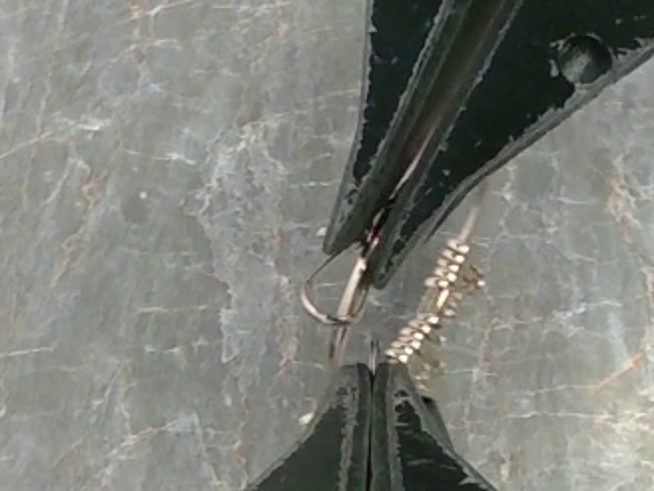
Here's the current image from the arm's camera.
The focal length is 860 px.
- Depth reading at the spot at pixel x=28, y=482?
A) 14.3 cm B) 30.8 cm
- B) 30.8 cm
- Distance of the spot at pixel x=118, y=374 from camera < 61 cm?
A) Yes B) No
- A) Yes
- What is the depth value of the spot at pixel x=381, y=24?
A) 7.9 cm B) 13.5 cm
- B) 13.5 cm
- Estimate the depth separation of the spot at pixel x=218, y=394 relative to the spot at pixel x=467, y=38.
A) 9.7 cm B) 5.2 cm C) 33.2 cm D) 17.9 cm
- D) 17.9 cm
